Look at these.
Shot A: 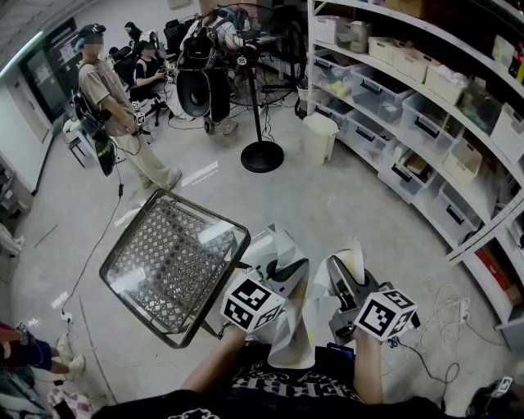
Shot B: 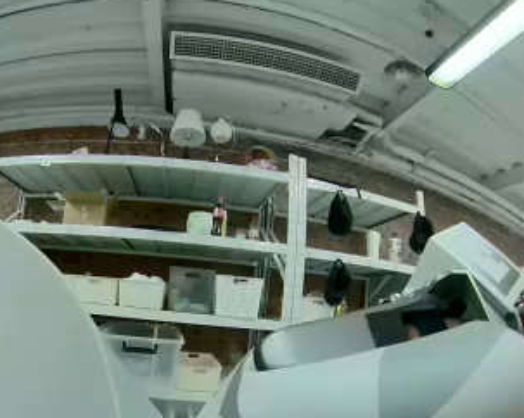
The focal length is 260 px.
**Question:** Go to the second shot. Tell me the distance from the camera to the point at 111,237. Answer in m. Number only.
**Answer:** 1.27

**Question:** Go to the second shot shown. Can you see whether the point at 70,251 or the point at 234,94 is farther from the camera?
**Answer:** point at 234,94

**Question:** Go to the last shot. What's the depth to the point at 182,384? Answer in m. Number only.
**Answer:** 1.12

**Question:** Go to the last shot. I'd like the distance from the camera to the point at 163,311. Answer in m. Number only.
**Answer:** 1.22

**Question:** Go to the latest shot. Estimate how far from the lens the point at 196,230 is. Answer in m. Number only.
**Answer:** 1.62

